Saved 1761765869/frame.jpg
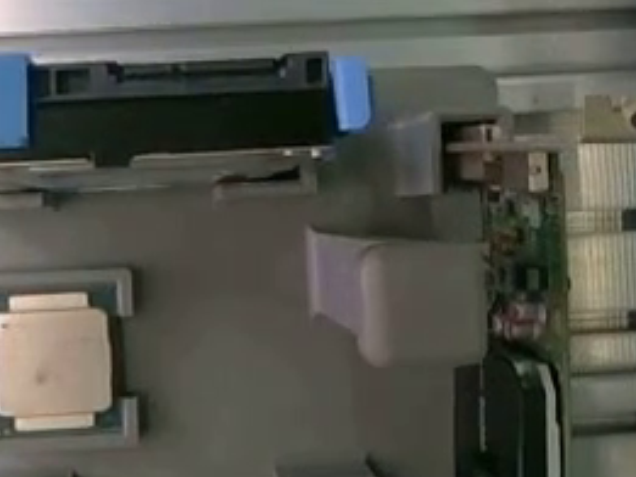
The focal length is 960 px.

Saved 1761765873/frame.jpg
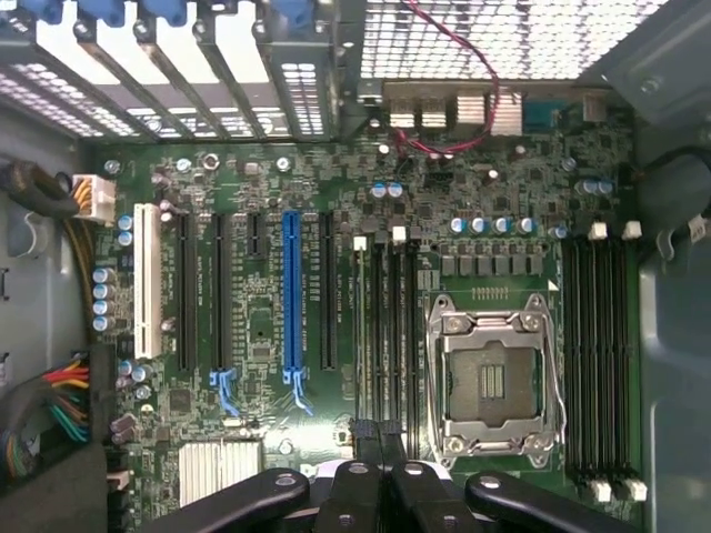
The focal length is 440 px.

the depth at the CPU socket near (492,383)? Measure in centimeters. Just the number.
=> 25.7
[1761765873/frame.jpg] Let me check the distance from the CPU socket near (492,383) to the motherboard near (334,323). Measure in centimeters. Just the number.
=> 9.9
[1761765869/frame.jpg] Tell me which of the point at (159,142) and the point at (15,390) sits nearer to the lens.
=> point at (159,142)
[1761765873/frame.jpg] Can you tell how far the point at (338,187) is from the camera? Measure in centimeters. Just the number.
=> 26.0
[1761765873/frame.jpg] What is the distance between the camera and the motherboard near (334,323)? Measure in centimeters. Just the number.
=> 25.6
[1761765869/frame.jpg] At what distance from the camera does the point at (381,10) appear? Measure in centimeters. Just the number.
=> 37.7
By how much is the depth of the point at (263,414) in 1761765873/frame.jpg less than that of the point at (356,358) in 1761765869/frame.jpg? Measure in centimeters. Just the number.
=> 11.5
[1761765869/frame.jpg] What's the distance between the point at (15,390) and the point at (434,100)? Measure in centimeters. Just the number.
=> 19.1
